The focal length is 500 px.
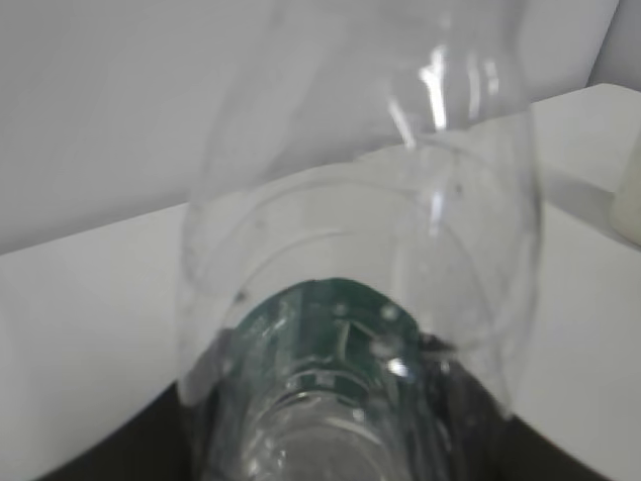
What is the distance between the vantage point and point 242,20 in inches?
10.24

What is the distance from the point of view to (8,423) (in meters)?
0.168

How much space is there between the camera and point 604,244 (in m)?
0.325

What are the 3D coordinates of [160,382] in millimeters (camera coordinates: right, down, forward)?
(-60, 53, 189)

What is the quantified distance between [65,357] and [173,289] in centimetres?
5.4

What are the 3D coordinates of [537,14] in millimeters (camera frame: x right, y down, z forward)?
(232, -242, 530)

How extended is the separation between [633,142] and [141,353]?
52.8 centimetres

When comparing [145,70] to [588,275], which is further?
[588,275]

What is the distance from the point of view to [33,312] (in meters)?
0.209

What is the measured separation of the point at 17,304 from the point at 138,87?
0.367ft

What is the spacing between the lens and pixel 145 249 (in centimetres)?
25.5

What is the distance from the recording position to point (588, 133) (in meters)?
0.523

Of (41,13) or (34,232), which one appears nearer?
(41,13)

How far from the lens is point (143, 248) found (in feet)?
0.836

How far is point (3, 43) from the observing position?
19.1 cm

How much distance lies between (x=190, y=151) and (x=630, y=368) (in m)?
0.247

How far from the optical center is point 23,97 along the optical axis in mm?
207

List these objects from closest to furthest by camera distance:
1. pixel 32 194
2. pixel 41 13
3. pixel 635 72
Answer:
pixel 41 13 < pixel 32 194 < pixel 635 72

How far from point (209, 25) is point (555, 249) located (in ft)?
0.788

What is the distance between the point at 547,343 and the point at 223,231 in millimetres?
172

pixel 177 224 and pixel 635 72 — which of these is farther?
pixel 635 72

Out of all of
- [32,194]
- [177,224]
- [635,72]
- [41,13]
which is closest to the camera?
[41,13]

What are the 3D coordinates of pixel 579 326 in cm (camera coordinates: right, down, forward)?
(12.9, 4.3, 25.0)
